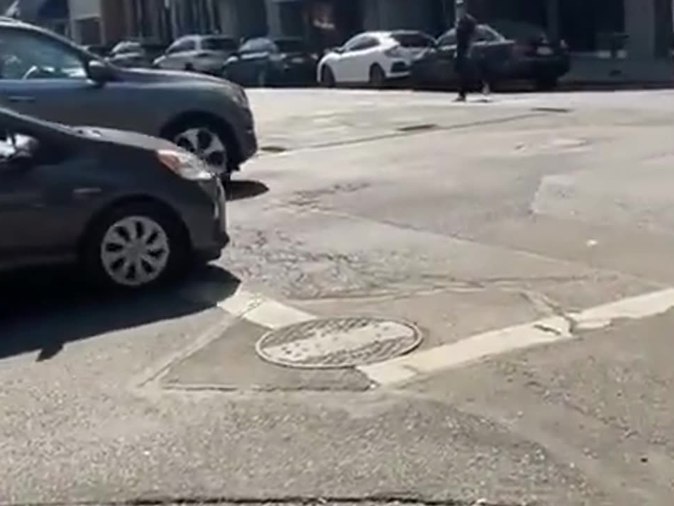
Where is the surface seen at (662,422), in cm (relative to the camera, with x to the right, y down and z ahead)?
(132, 69, 518)

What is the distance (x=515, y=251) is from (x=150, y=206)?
2464 millimetres

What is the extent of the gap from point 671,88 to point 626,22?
35.1 ft

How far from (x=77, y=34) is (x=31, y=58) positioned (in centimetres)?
6005

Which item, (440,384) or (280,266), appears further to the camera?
(280,266)

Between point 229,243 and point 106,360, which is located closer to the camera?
point 106,360

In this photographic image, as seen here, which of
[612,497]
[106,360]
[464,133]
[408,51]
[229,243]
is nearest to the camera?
[612,497]

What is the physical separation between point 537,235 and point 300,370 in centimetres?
345

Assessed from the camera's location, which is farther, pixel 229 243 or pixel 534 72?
pixel 534 72

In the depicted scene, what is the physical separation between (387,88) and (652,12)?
7805 mm

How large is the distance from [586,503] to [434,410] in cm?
112

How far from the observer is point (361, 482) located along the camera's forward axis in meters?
4.71

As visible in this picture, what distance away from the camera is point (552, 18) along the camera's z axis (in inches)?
1452

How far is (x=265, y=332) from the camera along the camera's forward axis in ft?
22.6

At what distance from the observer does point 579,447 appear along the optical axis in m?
4.95

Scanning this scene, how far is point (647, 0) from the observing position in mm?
33179

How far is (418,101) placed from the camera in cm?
2335

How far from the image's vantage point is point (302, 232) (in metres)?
9.78

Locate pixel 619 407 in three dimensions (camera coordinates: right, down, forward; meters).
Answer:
(1.19, 0.65, 5.36)

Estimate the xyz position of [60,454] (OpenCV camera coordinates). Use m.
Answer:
(-1.13, 0.82, 5.18)

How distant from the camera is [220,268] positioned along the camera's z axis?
28.3 feet

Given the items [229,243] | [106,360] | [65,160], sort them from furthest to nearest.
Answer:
[229,243] > [65,160] > [106,360]

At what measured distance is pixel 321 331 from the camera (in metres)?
6.85
